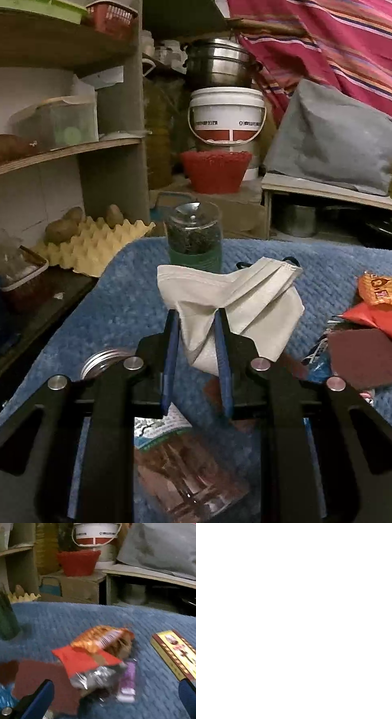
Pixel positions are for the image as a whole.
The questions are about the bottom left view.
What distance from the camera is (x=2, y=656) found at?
0.833ft

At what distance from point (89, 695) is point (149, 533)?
29.62 inches

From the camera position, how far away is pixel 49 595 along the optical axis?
745 mm

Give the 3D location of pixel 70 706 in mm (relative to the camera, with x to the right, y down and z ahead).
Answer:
(-32, 90, 144)

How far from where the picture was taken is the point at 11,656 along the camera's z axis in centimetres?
25.6

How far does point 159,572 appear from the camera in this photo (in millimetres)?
698

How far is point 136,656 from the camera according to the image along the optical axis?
0.817ft

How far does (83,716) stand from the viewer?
159 millimetres

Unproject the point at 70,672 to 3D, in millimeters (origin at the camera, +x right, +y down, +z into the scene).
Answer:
(-28, 51, 144)

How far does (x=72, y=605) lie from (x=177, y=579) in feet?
1.620

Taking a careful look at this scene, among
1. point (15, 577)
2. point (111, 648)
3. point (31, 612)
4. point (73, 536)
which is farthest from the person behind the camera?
point (73, 536)

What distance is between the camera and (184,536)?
55.5 cm

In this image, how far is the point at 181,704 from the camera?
0.159 m

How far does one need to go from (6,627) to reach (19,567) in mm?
591

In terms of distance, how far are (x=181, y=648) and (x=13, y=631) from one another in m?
0.328

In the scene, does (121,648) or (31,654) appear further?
(31,654)

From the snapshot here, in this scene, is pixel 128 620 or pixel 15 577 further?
pixel 15 577
